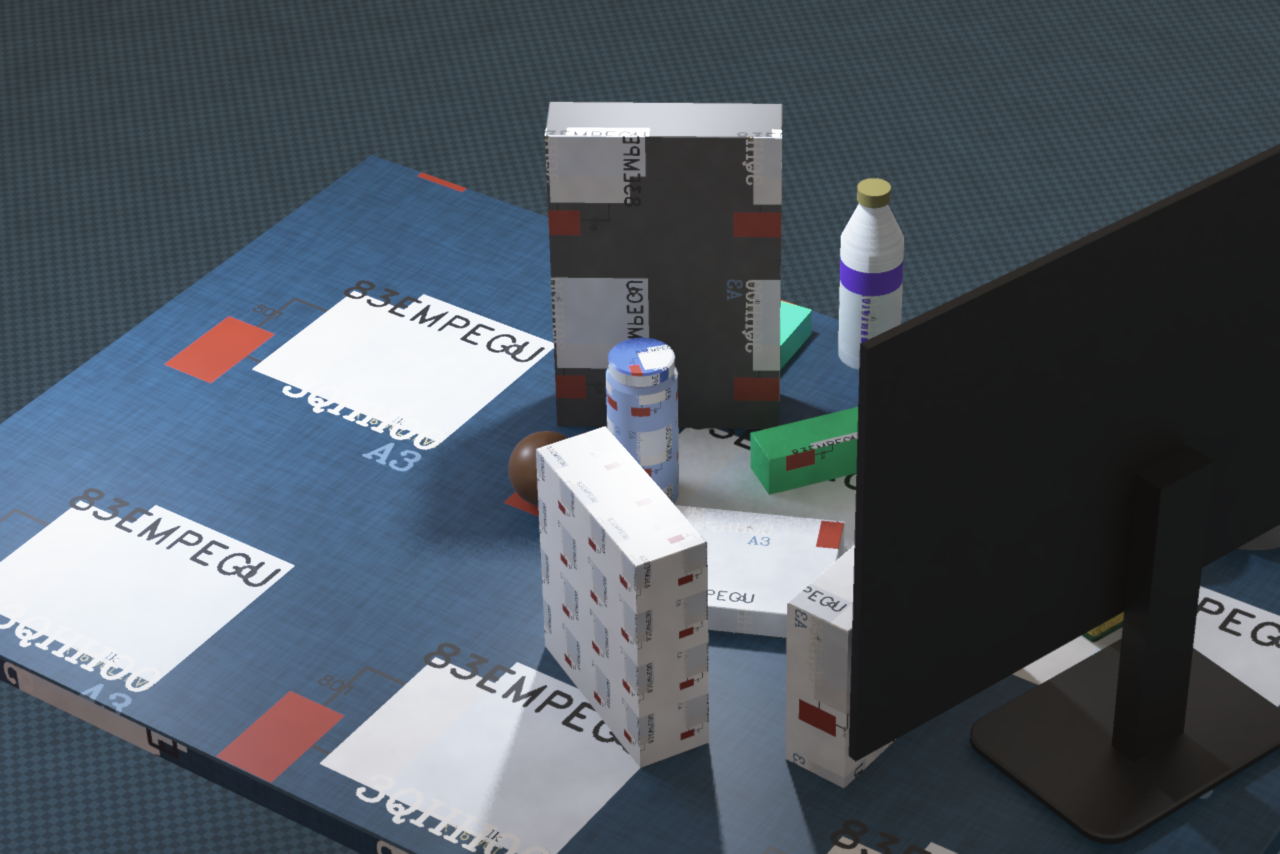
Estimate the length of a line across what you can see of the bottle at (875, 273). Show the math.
True size ≈ 5.6 cm
Endpoints: (840, 273), (902, 274)
Size in the image = sqrt((902 - 840)^2 + (274 - 273)^2) = 62 px
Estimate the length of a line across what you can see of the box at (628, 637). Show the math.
True size ≈ 25.1 cm
Endpoints: (619, 443), (634, 760)
Size in the image = sqrt((634 - 619)^2 + (760 - 443)^2) = 317 px
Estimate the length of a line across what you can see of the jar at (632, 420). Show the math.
True size ≈ 6.0 cm
Endpoints: (607, 421), (677, 420)
Size in the image = sqrt((677 - 607)^2 + (421 - 420)^2) = 70 px
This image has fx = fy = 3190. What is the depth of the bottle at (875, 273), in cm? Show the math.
Distance = focal length * true size / size in the image = 3190 * 5.6 / 62 = 288.1 cm
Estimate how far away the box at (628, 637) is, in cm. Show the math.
Distance = focal length * true size / size in the image = 3190 * 25.1 / 317 = 252.6 cm
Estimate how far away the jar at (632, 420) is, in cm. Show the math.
Distance = focal length * true size / size in the image = 3190 * 6.0 / 70 = 273.4 cm
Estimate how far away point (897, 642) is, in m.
2.270
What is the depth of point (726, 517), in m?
2.734
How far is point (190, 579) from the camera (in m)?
2.721
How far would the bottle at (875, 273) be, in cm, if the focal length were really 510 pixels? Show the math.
Distance = focal length * true size / size in the image = 510 * 5.6 / 62 = 46.1 cm
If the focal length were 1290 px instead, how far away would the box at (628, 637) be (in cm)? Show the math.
Distance = focal length * true size / size in the image = 1290 * 25.1 / 317 = 102.1 cm
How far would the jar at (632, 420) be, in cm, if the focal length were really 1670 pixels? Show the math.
Distance = focal length * true size / size in the image = 1670 * 6.0 / 70 = 143.1 cm
